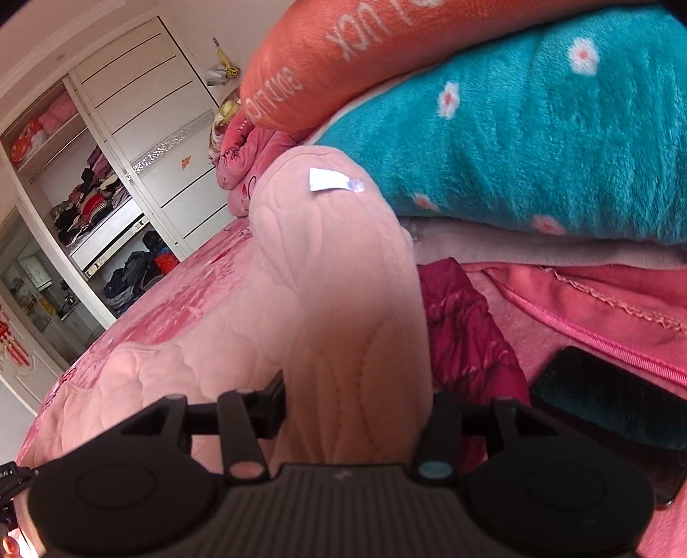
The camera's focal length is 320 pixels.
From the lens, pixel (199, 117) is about 2.0 metres away.
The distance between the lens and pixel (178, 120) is 1.9 metres.
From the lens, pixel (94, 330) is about 4.2 metres away.
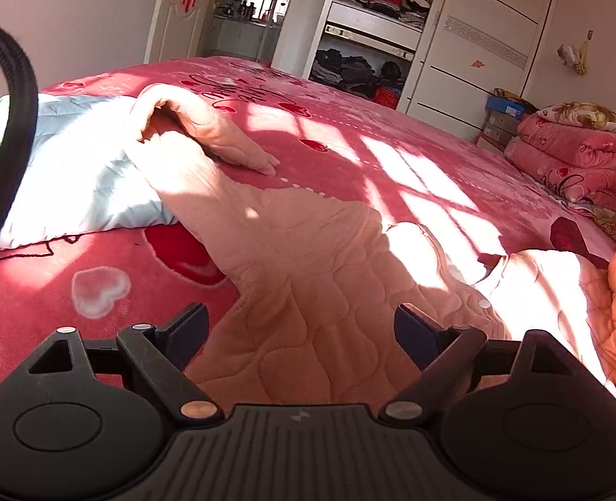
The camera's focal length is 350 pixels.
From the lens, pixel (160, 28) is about 1.9 metres away.
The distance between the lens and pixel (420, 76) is 2.1 metres.
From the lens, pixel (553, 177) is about 1.0 metres away.
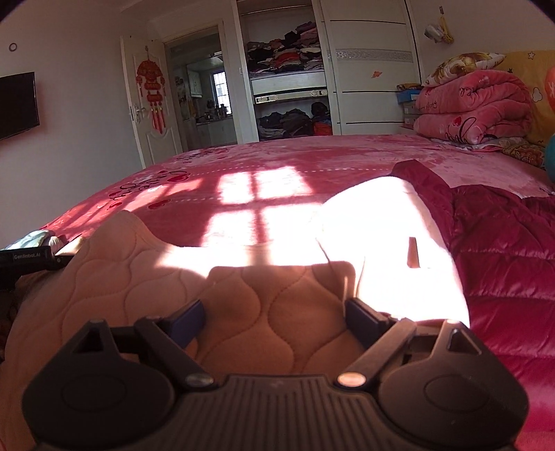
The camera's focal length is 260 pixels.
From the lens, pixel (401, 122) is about 2.0 metres away.
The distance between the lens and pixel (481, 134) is 0.7 metres.
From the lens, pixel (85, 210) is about 0.6 metres away.
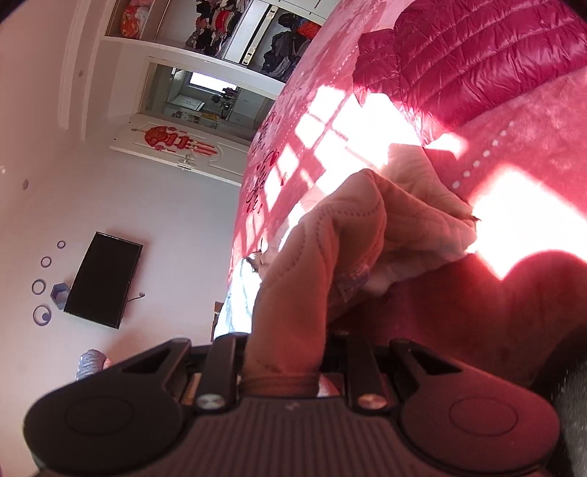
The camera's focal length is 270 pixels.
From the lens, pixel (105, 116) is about 2.4 metres away.
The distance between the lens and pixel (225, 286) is 2.0 metres.
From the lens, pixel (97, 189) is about 1.9 metres away.
